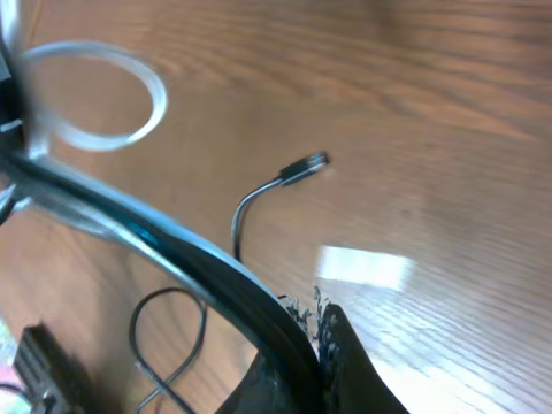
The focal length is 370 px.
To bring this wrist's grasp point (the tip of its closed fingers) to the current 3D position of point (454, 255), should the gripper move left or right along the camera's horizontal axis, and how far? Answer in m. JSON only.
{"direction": "right", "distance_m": 0.104}

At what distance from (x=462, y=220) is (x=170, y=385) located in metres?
0.312

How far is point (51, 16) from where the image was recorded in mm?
693

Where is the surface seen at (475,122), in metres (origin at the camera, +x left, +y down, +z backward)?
(-0.126, -0.053, -0.225)

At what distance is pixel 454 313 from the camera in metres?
0.220

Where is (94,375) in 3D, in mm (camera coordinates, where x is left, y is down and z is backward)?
(213, 199, -457)

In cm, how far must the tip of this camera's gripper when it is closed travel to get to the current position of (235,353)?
25.3

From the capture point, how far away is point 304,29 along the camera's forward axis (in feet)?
1.058

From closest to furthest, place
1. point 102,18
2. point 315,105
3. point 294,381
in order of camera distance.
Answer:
point 294,381 < point 315,105 < point 102,18

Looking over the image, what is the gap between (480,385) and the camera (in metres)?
0.207

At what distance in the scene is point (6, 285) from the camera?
656 mm

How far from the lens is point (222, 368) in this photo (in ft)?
1.091

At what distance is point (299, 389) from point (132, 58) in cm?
52.2

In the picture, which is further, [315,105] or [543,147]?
[315,105]

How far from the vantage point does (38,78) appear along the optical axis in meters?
0.692

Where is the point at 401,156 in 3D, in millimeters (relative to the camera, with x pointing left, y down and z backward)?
(-88, -35, -253)

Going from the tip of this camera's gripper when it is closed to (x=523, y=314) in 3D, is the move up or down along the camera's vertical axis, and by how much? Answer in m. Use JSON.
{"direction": "down", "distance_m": 0.026}

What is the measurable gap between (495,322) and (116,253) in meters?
0.406

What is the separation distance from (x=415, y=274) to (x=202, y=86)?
0.946 ft

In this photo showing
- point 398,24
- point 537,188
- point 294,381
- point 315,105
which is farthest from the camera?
point 315,105

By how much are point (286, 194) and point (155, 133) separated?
0.209m

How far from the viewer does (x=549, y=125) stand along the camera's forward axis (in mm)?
200

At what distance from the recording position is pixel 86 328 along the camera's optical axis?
481mm

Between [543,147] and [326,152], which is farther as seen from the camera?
[326,152]

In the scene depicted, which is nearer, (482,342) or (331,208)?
(482,342)

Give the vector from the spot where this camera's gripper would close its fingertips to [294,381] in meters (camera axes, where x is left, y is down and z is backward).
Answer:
(0.004, -0.004, 0.029)

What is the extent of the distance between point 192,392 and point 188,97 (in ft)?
0.978
